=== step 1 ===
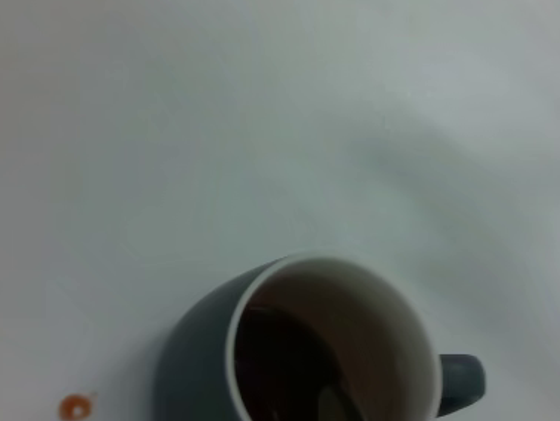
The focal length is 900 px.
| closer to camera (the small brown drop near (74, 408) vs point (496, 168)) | The small brown drop near (74, 408). |
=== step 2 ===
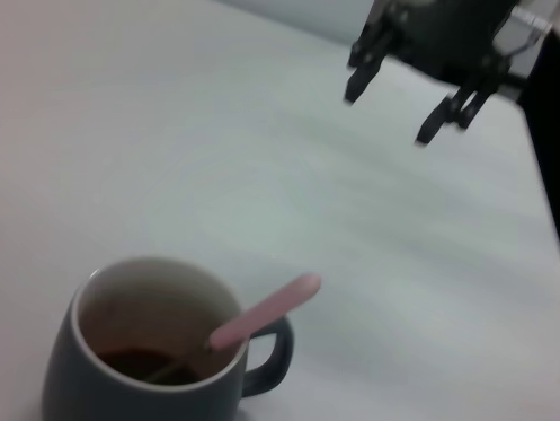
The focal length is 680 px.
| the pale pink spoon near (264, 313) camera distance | 0.289 m. |
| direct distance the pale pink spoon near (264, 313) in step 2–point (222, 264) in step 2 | 0.172 m. |
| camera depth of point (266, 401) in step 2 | 0.382 m. |
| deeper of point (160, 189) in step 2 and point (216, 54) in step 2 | Point (216, 54) in step 2. |
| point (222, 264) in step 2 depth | 0.458 m. |
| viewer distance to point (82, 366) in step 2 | 0.274 m. |
